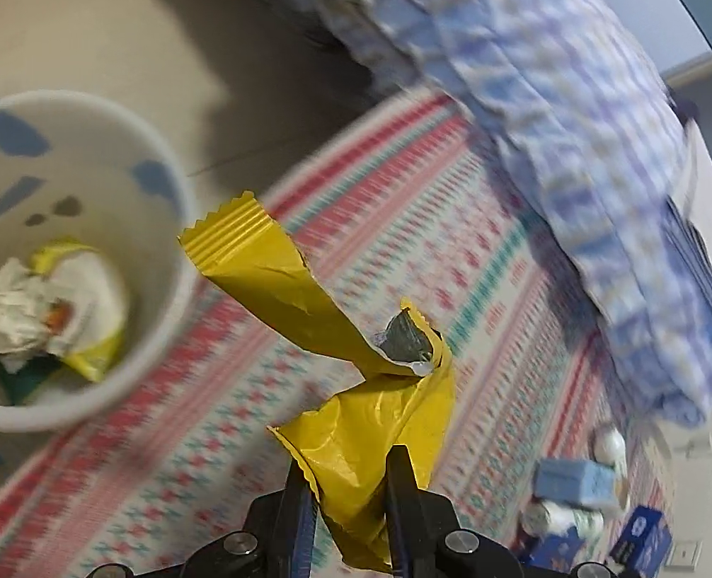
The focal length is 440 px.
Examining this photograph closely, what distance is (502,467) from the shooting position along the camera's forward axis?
306 millimetres

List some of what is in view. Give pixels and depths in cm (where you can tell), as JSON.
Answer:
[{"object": "white trash bin", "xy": [34, 261], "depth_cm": 27.1}, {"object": "striped rug", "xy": [197, 466], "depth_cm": 18.0}, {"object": "crumpled yellow wrapper", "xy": [359, 409], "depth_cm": 11.9}, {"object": "tile floor", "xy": [34, 13]}]

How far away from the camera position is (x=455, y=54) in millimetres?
381

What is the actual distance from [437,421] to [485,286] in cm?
23.8

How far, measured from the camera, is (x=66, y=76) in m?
0.49

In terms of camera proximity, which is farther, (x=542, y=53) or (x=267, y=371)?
(x=542, y=53)

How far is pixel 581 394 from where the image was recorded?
41.6 cm

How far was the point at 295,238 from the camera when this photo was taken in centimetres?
25.2

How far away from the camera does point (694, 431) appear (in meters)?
0.98

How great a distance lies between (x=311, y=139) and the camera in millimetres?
730

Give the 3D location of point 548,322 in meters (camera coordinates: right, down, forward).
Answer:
(0.193, 0.030, 0.406)

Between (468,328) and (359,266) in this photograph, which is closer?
(359,266)

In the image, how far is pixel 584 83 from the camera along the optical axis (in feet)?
1.19

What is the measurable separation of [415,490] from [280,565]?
1.53 inches

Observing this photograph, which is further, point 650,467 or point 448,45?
point 650,467

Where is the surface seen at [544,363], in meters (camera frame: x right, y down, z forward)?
(0.180, 0.067, 0.382)

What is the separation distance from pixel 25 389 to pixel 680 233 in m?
0.61

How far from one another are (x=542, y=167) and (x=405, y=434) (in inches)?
13.17
